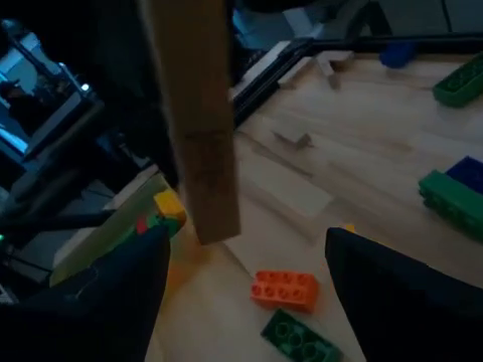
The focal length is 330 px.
Prompt: If the arm must grab whichever item is horizontally nearer the left edge of the image, which does it take, the small orange block at pixel (x=283, y=290) or the green brick at pixel (x=475, y=76)?
Response: the small orange block

Prompt: To move the view from the green block at pixel (x=475, y=214) over to the small orange block at pixel (x=283, y=290), should the frame pan right or left?
Response: left

Prompt: Gripper's trailing side when heading for the green brick at pixel (x=475, y=76), camera view: right or left?
Response: left

